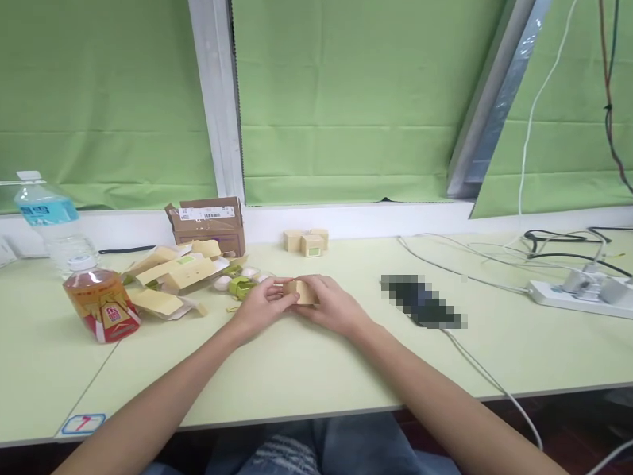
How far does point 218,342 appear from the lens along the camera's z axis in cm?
31.7

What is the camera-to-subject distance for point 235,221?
60.4 cm

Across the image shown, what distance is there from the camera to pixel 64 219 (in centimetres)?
46.0

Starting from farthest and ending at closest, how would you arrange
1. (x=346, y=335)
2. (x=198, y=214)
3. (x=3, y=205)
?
(x=3, y=205)
(x=198, y=214)
(x=346, y=335)

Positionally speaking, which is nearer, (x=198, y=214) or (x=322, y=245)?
(x=198, y=214)

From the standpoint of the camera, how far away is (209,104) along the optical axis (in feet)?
2.10

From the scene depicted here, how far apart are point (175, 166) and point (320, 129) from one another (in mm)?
473

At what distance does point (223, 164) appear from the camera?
720 millimetres

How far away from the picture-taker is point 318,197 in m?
0.91

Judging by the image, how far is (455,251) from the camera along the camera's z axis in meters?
0.82

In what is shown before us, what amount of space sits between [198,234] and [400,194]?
2.413 feet

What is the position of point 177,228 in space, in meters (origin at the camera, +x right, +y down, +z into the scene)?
(-0.340, -0.031, 0.576)

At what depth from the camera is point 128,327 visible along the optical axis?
366 mm

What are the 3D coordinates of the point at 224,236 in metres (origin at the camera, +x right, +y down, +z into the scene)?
(-0.233, -0.003, 0.612)

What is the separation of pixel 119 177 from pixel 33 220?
0.35 m

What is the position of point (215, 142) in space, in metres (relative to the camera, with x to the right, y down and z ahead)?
(-0.286, -0.356, 0.688)

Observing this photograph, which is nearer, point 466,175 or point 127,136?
point 127,136

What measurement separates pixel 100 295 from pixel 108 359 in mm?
127

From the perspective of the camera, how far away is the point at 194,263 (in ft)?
1.59

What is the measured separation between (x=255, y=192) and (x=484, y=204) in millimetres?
761

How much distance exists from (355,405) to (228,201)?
2.021 ft

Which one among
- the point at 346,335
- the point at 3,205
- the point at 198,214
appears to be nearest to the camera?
the point at 346,335
